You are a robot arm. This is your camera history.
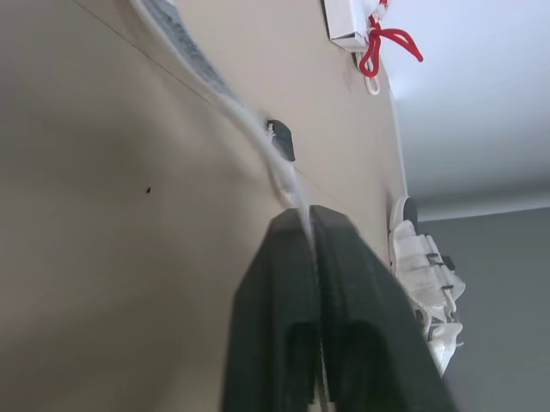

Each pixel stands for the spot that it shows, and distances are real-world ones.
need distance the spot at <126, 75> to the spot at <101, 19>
1.6 centimeters
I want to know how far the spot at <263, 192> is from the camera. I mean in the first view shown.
15.7 centimeters
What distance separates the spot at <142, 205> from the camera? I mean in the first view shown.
9.7 centimeters
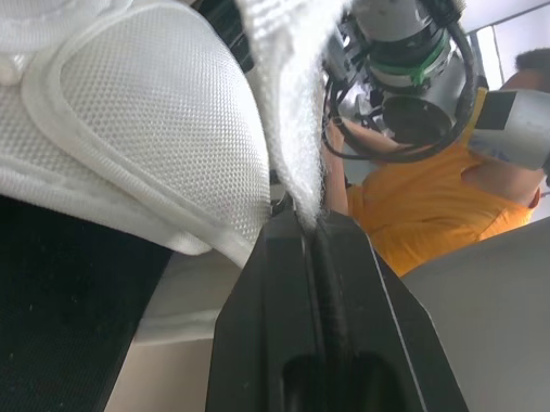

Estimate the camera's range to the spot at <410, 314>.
6.3 centimeters
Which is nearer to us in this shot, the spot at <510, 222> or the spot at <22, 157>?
the spot at <22, 157>
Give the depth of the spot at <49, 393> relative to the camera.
11.0 centimeters
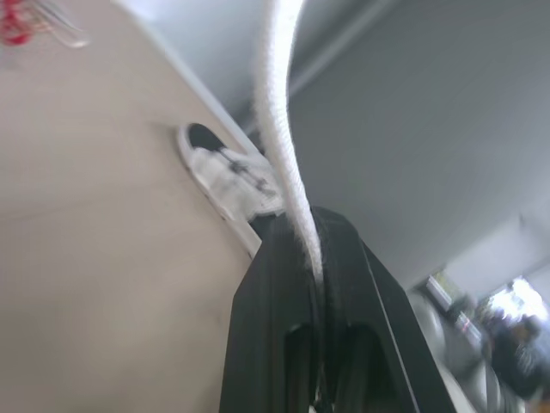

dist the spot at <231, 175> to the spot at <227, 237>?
7.4 centimeters
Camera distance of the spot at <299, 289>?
6.2 centimeters
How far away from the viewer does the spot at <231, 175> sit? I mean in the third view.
39.9 centimeters
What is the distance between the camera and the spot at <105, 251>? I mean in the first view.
8.5 centimeters
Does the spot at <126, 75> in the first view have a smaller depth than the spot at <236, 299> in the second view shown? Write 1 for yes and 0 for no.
0
